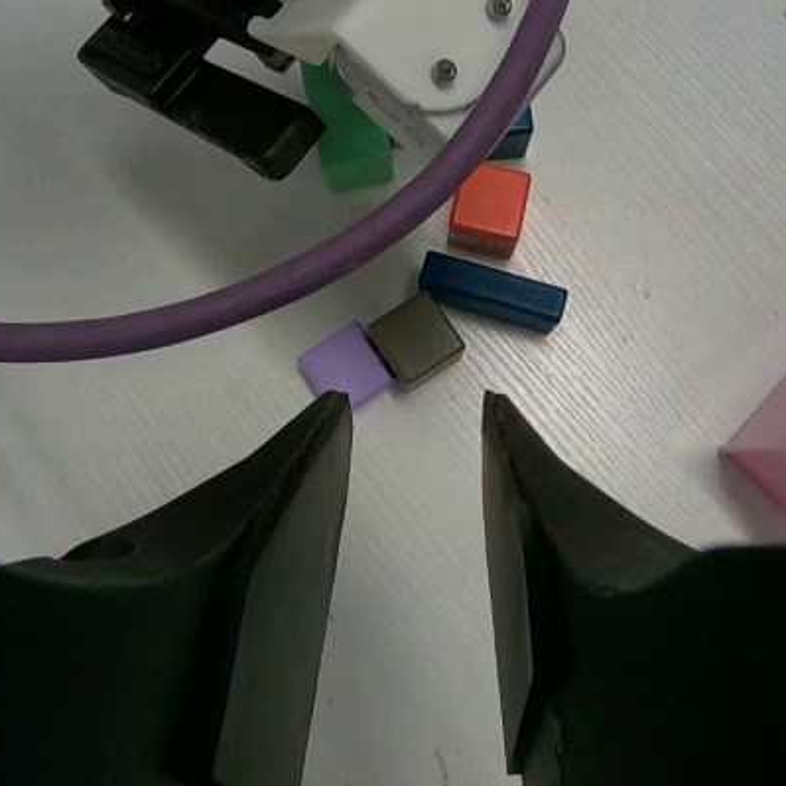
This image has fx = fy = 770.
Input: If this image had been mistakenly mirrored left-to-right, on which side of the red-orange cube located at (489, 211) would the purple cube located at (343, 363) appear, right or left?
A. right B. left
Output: A. right
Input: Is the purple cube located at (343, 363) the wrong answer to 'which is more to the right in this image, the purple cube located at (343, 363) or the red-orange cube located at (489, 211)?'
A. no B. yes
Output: B. yes
